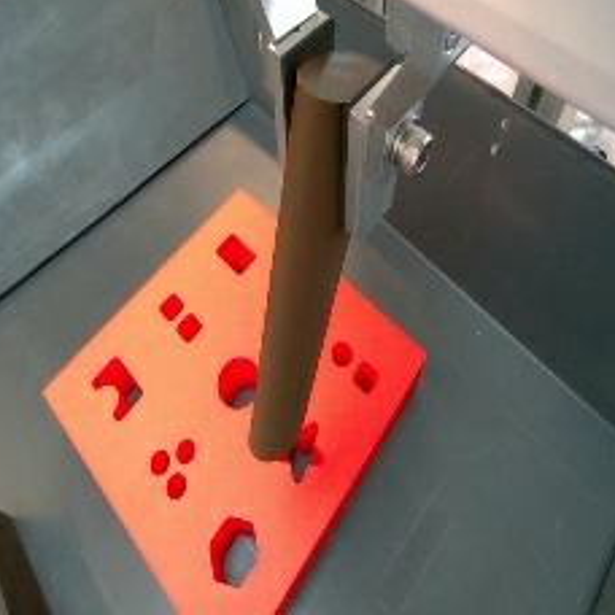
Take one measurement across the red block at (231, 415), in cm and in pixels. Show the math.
True size ≈ 23.3 cm
Opposite edges: (119, 310), (339, 517)
Size in pixels = √((339 - 119)² + (517 - 310)²) = 302 px
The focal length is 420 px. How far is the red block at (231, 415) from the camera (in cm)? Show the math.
Distance = focal length · true size / size in pixels = 420 · 23.3 / 302 = 32.4 cm
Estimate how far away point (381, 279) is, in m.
0.450
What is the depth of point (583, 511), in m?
0.345
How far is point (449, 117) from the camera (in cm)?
39.3
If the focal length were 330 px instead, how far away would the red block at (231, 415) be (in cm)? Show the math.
Distance = focal length · true size / size in pixels = 330 · 23.3 / 302 = 25.5 cm
